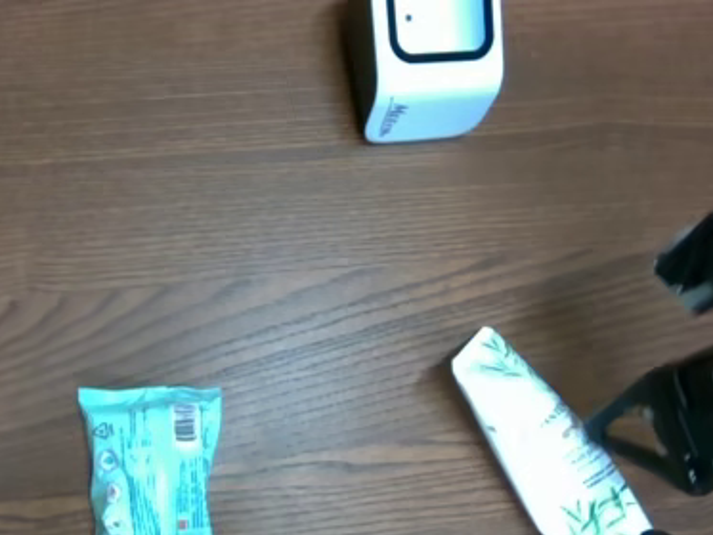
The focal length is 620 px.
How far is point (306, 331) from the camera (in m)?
0.414
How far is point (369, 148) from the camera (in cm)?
44.7
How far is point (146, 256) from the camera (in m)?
0.404
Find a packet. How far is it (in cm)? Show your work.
Location: (153, 427)
Edge pixels: (92, 505), (205, 501)
Size in the image = √((205 − 92)² + (505 − 501)²) = 113 px
Actual size ≈ 6.5 cm
Depth = focal length × actual size ÷ size in the image = 620 × 6.5 ÷ 113 = 35.7 cm
